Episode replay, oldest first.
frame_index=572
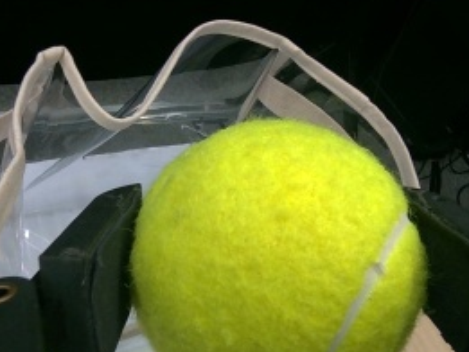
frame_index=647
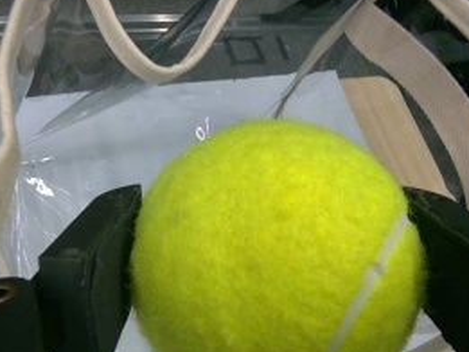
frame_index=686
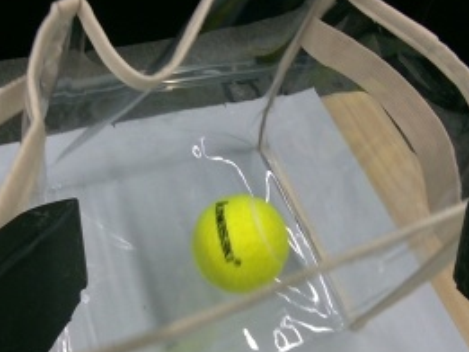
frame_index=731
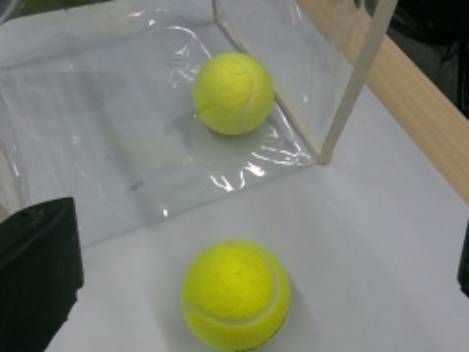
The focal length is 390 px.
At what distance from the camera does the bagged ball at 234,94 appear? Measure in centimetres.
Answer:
29.6cm
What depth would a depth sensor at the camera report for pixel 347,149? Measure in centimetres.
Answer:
35.2cm
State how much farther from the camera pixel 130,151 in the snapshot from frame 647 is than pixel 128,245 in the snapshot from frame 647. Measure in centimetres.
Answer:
25.6cm
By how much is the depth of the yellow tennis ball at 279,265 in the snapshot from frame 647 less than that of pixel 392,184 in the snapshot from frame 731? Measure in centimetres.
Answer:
26.9cm
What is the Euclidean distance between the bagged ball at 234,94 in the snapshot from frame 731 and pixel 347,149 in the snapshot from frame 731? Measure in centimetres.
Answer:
12.2cm
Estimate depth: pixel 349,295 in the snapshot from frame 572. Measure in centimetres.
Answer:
6.6cm
